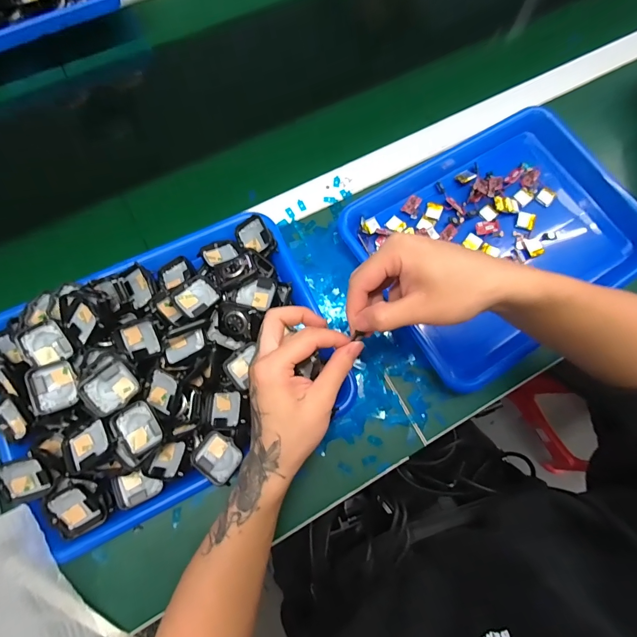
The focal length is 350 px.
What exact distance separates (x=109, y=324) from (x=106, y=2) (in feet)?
1.53

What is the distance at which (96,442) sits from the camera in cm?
31.3

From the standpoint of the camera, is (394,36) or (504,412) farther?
(394,36)

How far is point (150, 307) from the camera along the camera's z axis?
33.6 cm

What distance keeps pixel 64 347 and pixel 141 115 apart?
2.668 ft

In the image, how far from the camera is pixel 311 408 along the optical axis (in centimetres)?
27.4

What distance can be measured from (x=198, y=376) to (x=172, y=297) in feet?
0.27

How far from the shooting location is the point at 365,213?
0.43 meters

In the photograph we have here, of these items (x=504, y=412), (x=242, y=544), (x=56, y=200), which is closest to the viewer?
(x=242, y=544)

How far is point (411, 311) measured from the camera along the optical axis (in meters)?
0.25

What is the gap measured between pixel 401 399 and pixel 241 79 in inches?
57.11

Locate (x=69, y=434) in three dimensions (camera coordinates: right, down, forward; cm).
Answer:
(-22.3, 10.4, 31.6)

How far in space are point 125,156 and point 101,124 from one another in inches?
3.11

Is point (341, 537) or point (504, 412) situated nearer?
point (341, 537)

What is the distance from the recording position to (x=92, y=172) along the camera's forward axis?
2.817 ft

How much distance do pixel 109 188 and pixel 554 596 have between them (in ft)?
3.54

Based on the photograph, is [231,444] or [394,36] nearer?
[231,444]

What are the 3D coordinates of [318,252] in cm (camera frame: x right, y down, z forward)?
(0.0, -7.9, 42.5)

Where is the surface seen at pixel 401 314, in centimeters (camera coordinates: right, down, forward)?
(6.0, -0.3, 25.4)

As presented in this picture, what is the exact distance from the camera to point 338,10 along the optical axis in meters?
1.28

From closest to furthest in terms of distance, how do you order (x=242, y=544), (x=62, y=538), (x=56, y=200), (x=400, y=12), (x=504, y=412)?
(x=242, y=544), (x=62, y=538), (x=56, y=200), (x=504, y=412), (x=400, y=12)

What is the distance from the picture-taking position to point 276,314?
0.29 metres

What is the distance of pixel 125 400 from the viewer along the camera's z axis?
1.036 feet
